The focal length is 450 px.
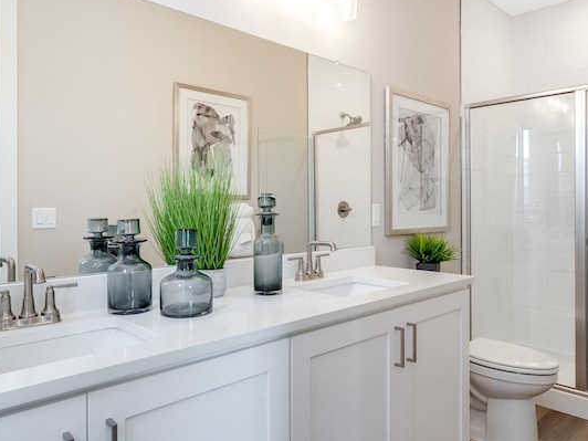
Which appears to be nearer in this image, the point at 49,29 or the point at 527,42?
the point at 49,29

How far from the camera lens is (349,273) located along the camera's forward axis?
195cm

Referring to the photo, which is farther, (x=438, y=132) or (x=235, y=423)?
(x=438, y=132)

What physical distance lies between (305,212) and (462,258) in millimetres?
1412

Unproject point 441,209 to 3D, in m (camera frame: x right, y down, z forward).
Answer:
(0.88, -0.07, 2.64)

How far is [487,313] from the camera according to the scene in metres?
2.90

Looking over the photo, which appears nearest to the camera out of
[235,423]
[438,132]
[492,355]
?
[235,423]

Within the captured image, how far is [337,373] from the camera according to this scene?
1.27m

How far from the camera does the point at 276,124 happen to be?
1.77m

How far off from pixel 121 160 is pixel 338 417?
97 cm

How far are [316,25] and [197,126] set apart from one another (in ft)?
2.69

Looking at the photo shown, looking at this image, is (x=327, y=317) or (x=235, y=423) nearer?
(x=235, y=423)

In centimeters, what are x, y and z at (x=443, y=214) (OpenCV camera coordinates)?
(90, -3, 265)

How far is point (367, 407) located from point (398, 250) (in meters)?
1.15

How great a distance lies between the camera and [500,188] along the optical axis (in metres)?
2.95

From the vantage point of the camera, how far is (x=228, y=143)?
1625mm

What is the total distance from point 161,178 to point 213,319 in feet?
1.69

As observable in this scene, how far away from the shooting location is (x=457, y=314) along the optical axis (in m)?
1.73

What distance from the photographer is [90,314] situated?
4.01ft

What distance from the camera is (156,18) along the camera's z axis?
1431 millimetres

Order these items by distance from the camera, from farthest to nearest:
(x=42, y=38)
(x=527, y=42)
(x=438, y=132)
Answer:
1. (x=527, y=42)
2. (x=438, y=132)
3. (x=42, y=38)

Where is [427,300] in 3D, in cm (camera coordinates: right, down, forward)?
(47, 28, 158)

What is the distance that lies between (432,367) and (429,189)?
1.22m
